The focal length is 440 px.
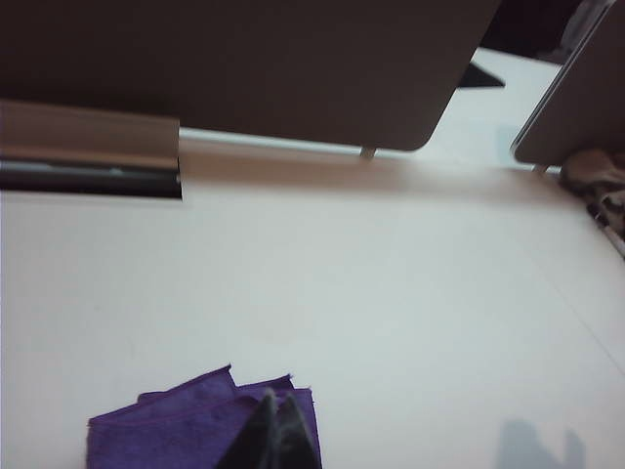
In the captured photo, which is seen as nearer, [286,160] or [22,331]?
[22,331]

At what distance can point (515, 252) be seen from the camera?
673 millimetres

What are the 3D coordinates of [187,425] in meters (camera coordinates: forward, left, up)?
(0.345, 0.103, -0.147)

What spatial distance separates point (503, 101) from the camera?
3.820 feet

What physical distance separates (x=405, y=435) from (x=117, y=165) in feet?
1.519

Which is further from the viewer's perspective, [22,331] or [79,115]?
[79,115]

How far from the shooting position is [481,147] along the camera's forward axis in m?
0.919

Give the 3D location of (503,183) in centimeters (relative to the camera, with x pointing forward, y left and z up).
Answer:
(82.6, -33.9, 9.8)

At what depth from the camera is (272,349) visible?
43.7 centimetres

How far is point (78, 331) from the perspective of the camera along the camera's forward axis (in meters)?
0.397

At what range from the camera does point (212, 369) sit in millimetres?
405

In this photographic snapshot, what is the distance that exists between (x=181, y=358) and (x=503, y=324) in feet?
1.256

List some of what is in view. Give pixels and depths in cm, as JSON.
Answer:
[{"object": "cloth", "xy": [186, 425], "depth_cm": 34.4}]

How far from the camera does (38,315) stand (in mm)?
398

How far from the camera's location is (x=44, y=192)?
0.505 metres

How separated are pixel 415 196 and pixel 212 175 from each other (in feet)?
1.050

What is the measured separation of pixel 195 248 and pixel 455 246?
0.366m

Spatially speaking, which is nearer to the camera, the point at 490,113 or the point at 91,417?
the point at 91,417
